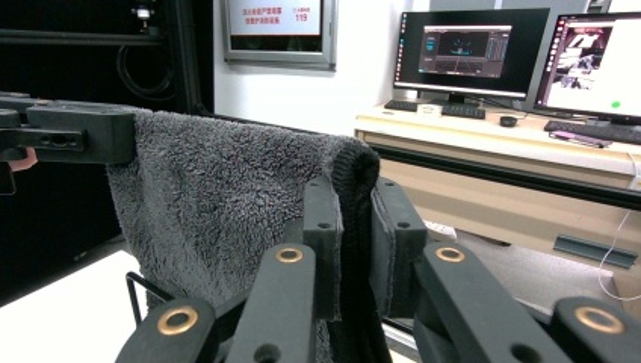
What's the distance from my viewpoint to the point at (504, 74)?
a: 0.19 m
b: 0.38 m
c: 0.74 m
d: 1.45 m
d: 1.45 m
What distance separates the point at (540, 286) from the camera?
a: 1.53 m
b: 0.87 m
a: 1.53 m
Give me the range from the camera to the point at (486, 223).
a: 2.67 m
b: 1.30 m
b: 1.30 m
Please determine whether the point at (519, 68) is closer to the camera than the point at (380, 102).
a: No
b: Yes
b: Yes
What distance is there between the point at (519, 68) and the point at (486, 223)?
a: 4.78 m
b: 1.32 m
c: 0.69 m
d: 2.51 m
c: 0.69 m
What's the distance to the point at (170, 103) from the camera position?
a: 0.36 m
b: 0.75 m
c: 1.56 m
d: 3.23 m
c: 1.56 m
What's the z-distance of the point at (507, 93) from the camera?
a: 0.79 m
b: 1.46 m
b: 1.46 m
